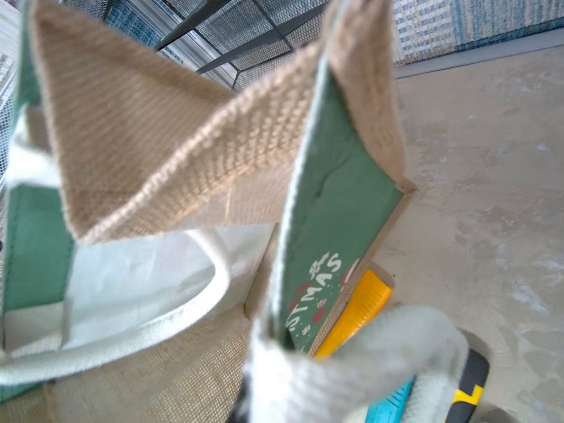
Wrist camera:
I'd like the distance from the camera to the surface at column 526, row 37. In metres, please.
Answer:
0.295
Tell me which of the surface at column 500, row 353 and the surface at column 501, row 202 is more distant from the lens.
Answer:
surface at column 501, row 202
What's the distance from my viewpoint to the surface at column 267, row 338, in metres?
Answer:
0.066
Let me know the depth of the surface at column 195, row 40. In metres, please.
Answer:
0.531
